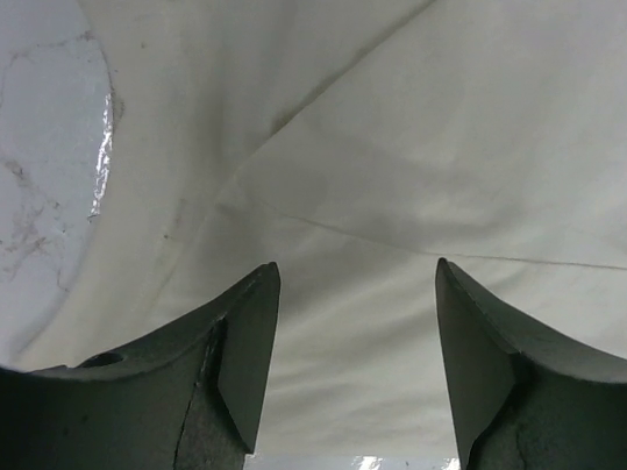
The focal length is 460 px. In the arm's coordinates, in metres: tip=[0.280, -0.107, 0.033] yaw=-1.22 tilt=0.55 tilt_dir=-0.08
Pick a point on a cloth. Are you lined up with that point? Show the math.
Cloth: at (351, 111)
Where the gripper would land: (340, 244)
Gap right in the image ≈ 0.004 m
Gap up in the image ≈ 0.050 m
Image right, in the arm's axes = (cos(yaw), sin(yaw)) = (cos(-1.22), sin(-1.22)) = (0.344, -0.939)
Image up, in the arm's axes = (-sin(yaw), cos(yaw)) = (0.939, 0.344)
Move = gap right × image right + gap up × image up = 0.004 × (0.344, -0.939) + 0.050 × (0.939, 0.344) = (0.048, 0.013) m
New position = tip + move = (0.280, -0.107) + (0.048, 0.013) = (0.328, -0.094) m
Distance to move = √(0.048² + 0.013²) = 0.050 m
Lined up (within 0.02 m)? 0.050 ≥ 0.02, so no
